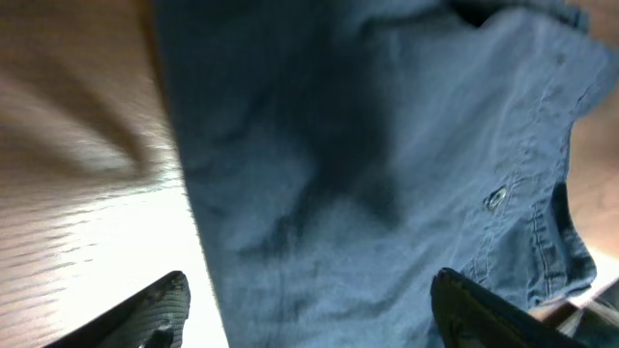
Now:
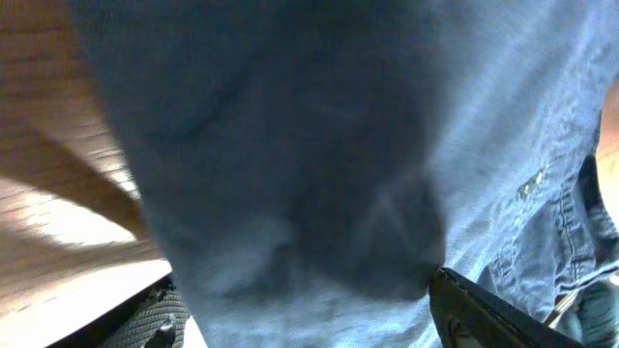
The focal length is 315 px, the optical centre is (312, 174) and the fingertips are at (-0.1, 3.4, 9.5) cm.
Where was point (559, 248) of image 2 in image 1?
[532, 264]
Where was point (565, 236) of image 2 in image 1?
[538, 253]
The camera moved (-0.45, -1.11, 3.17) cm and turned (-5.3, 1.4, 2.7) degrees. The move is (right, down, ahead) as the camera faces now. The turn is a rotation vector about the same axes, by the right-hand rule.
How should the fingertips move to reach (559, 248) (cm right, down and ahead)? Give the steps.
In image 1: (532, 264)
Lens distortion: small
With the camera's turn undone = (532, 264) rotated by (5.3, -1.4, -2.7) degrees = (520, 222)
Shift in x = 520 - 559 = -39 px
Pixels from centre = 520 - 312 = 208 px
Depth = (focal length · move right - pixels from centre · move ahead) / shift = (315 · (-0.45) - 208 · 3.17) / (-39) = (-141.75 - 659.36) / (-39) = -801.11 / (-39) = 20.5 cm
Right of the camera ≈ 16.3 cm
Down from the camera ≈ 4.9 cm
From the fingertips = (right, down, depth) - fingertips = (16.3, 4.9, 20.5) - (-0.1, 3.4, 9.5) = (16.4, 1.5, 11.0) cm
Between the fingers? no
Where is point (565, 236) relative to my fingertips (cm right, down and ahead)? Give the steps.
In image 1: (538, 253)
Lens distortion: small
With the camera's turn undone = (538, 253) rotated by (5.3, -1.4, -2.7) degrees = (526, 211)
Shift in x = 526 - 565 = -39 px
Pixels from centre = 526 - 312 = 214 px
Depth = (focal length · move right - pixels from centre · move ahead) / shift = (315 · (-0.45) - 214 · 3.17) / (-39) = (-141.75 - 678.38) / (-39) = -820.13 / (-39) = 21.0 cm
Right of the camera ≈ 17.1 cm
Down from the camera ≈ 4.2 cm
From the fingertips = (right, down, depth) - fingertips = (17.1, 4.2, 21.0) - (-0.1, 3.4, 9.5) = (17.2, 0.8, 11.5) cm
Between the fingers? no
